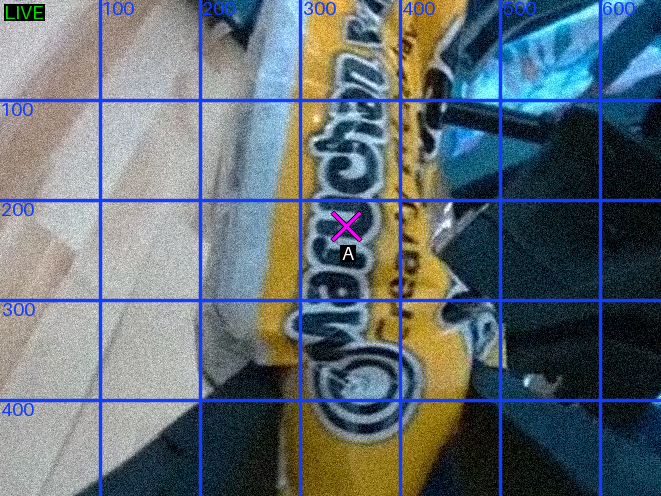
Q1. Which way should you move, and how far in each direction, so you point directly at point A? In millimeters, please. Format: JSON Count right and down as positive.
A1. {"right_mm": -4, "down_mm": -29}

